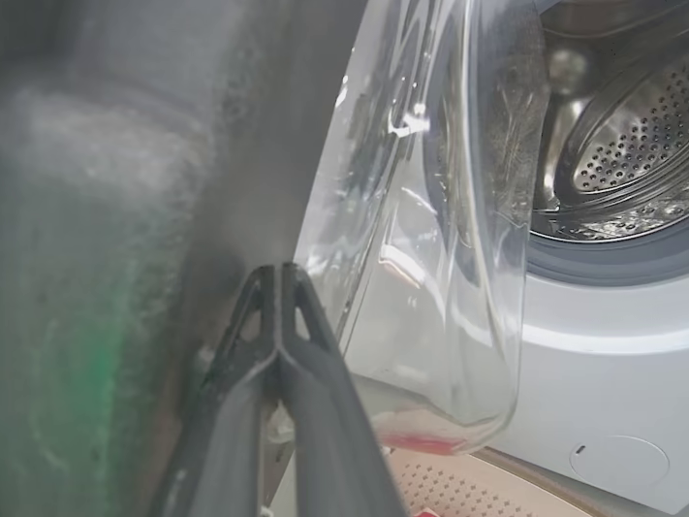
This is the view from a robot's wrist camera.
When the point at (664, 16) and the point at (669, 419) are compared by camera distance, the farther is the point at (669, 419).
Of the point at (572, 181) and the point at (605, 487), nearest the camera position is the point at (572, 181).
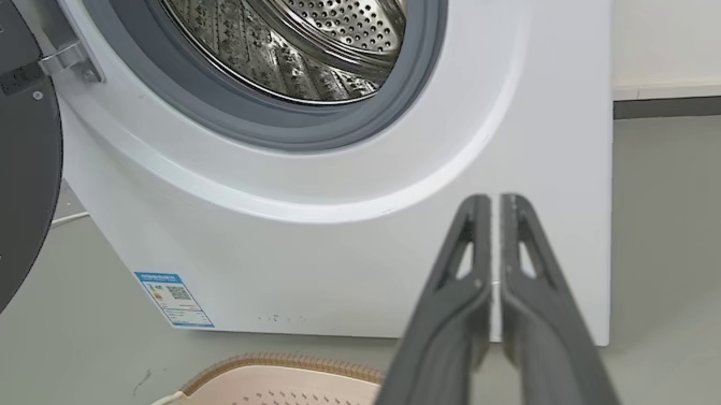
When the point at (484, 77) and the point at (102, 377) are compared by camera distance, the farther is the point at (102, 377).
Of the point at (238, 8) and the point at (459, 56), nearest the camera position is the point at (459, 56).
